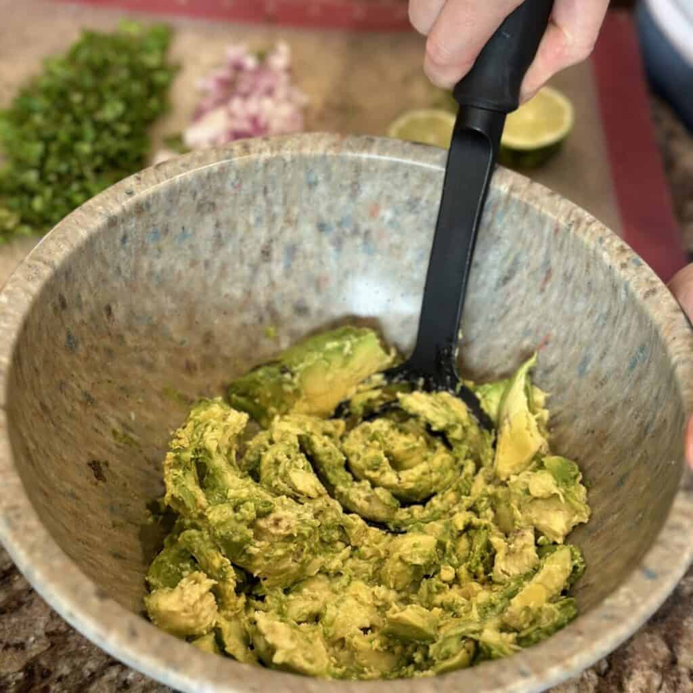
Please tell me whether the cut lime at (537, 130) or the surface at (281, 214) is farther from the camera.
The cut lime at (537, 130).
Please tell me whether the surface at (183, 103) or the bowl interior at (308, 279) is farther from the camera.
The surface at (183, 103).
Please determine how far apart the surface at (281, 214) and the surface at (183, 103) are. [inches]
8.8 in.
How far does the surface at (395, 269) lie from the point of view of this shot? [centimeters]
56.3 cm.
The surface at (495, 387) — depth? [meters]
0.547 m.
